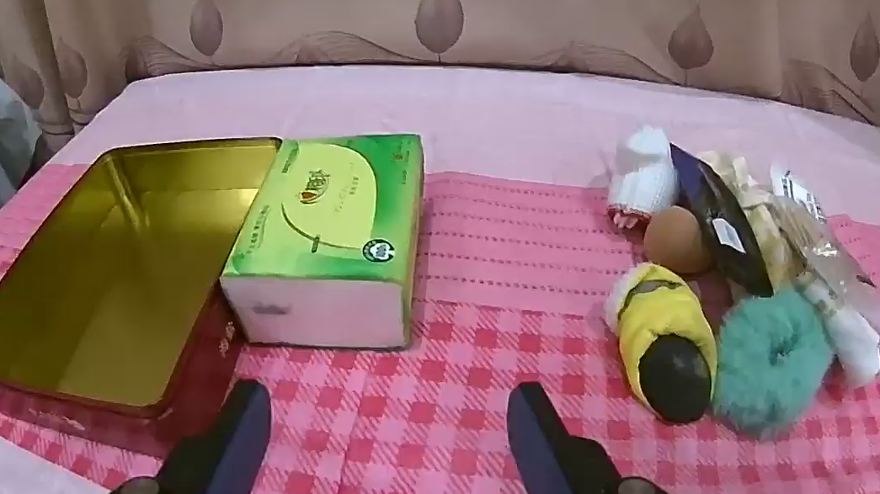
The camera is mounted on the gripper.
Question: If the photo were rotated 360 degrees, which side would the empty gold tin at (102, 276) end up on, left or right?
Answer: left

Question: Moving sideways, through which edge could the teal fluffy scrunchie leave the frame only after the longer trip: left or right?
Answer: left

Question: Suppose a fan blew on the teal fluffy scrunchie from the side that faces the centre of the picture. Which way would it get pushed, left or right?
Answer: right

